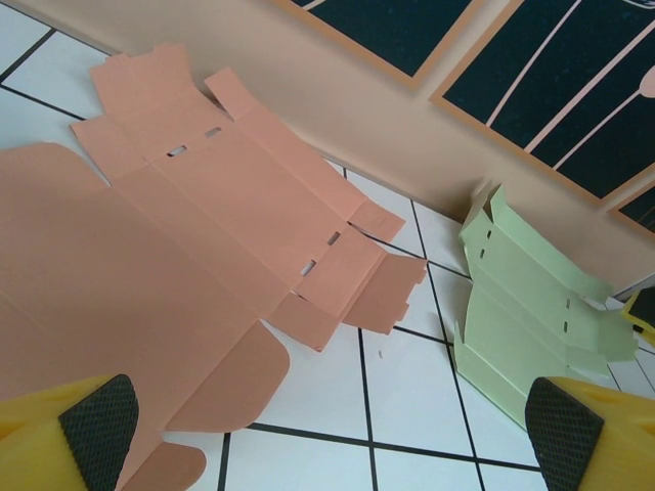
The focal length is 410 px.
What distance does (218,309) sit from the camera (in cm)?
26.8

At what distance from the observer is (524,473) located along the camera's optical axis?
12.96 inches

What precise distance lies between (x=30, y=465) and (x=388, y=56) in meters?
0.43

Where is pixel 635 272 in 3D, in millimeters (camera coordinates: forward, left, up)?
(705, -544, -44)

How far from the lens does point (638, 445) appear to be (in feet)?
0.20

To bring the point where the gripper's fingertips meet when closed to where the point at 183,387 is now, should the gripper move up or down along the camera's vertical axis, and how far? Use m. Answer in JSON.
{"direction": "down", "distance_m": 0.043}

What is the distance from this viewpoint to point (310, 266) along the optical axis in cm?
33.6

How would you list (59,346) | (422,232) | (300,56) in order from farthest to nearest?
1. (422,232)
2. (300,56)
3. (59,346)

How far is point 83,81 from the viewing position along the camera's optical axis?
328mm

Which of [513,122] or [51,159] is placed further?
[513,122]

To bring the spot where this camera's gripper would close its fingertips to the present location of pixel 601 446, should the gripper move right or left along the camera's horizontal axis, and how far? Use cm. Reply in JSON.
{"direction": "right", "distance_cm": 4.7}

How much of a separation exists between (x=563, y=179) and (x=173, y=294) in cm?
52.0

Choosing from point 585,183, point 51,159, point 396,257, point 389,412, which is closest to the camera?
point 51,159

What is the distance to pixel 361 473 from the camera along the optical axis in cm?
25.3

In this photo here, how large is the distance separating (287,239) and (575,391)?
0.894 feet

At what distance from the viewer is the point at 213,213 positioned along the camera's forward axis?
315mm

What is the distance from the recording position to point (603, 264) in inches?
26.87

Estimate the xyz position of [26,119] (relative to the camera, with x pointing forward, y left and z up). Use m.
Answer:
(0.278, 0.208, 0.089)

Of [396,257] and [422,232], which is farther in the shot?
[422,232]

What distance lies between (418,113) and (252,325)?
0.32m

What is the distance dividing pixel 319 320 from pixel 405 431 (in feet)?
0.33

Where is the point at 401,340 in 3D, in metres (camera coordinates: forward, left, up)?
(0.347, -0.065, -0.079)

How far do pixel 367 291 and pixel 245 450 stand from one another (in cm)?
15.8

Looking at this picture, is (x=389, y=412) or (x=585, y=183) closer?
(x=389, y=412)

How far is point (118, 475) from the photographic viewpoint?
8.9cm

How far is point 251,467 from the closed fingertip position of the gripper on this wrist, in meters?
0.16

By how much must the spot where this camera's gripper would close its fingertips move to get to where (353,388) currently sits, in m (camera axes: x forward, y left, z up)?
(0.196, -0.019, -0.066)
